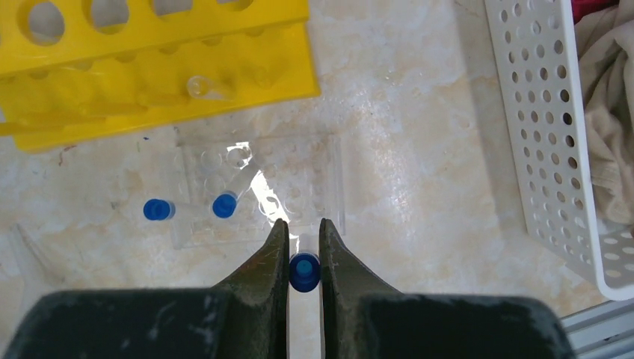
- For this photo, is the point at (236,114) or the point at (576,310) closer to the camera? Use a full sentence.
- Of the two, the point at (236,114) and the point at (576,310), the one nearest the camera is the point at (236,114).
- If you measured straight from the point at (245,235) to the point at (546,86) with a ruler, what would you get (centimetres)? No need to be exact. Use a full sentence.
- Going straight from the point at (245,235) to the point at (546,86) covers 25 cm.
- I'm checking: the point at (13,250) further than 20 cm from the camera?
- Yes
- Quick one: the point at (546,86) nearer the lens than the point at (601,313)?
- Yes
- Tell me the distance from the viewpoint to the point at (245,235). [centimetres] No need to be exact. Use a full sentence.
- Relative to the camera, the point at (245,235) sits at a depth of 28 cm.
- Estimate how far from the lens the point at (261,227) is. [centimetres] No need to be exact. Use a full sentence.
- The range from the camera to the point at (261,227) is 28 cm.
